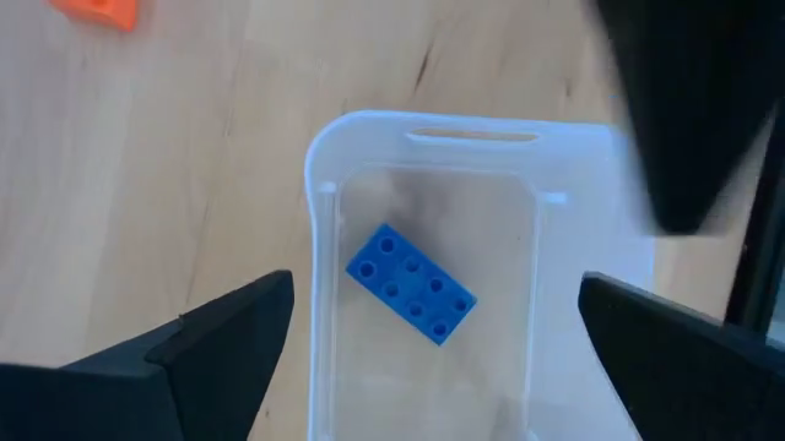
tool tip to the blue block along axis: 8.0 centimetres
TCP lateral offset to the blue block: 0.3 centimetres to the left
